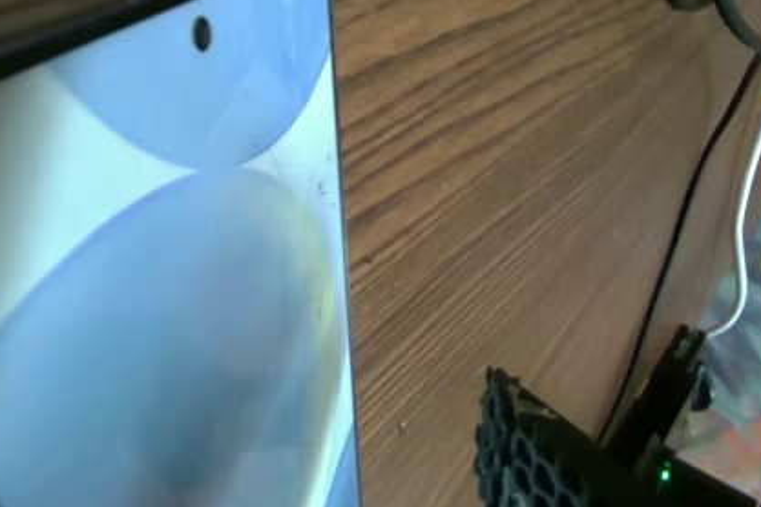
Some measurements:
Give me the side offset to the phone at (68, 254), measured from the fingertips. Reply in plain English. Seen from the wrist camera, the phone at (68, 254) is offset from the fingertips by 2.9 centimeters left.
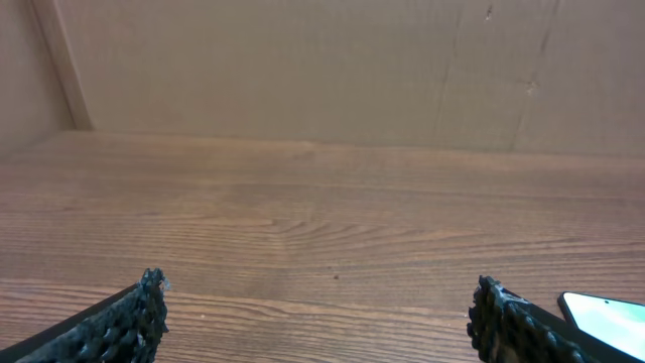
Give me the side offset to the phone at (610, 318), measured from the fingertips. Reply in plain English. Seen from the wrist camera, the phone at (610, 318) is offset from the fingertips by 25.3 centimeters right.
